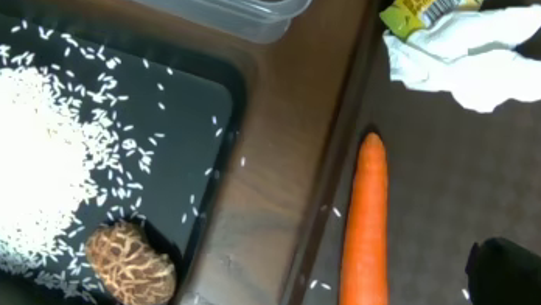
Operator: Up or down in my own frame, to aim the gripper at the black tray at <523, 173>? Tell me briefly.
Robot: Go down.
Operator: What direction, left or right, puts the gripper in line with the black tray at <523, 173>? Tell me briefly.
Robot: Right, I think.
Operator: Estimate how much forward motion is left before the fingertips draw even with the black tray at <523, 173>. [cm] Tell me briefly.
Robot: 21.0 cm forward.
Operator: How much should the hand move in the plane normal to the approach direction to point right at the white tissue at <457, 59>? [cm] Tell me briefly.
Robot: It's 14.4 cm to the right and 5.6 cm down.
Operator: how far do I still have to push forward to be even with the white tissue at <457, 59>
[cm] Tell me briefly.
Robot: Close to 23.0 cm.
